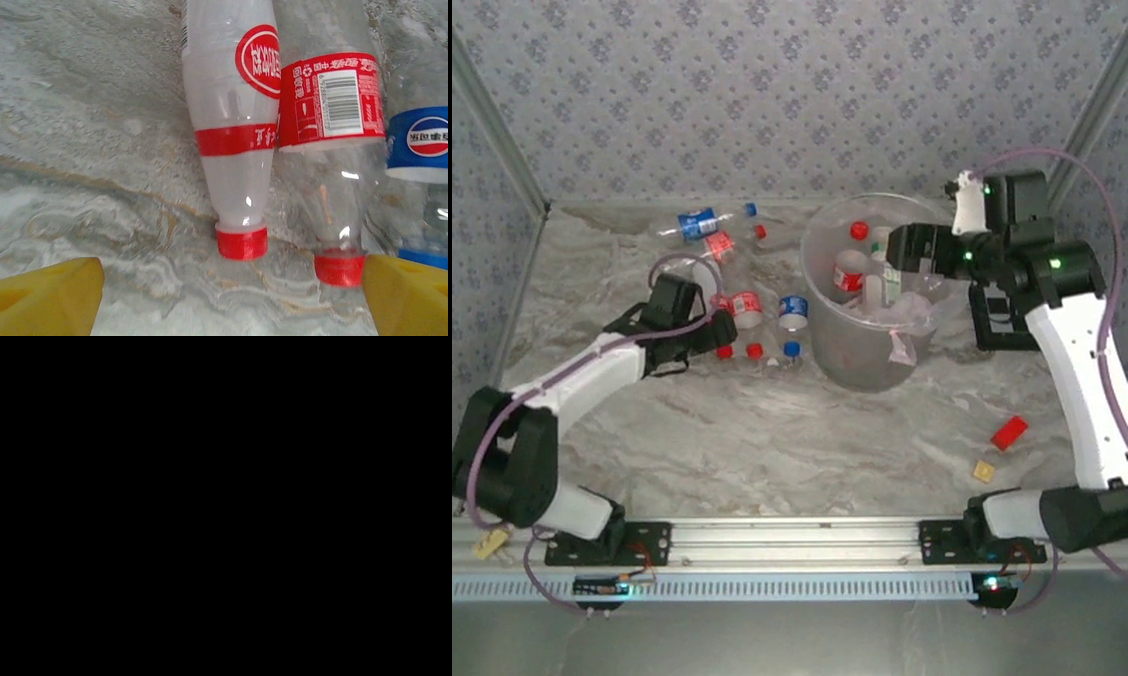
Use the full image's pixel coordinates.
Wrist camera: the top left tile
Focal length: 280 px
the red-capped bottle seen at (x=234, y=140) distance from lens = 13.6 cm
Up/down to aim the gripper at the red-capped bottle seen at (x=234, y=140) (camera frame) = up
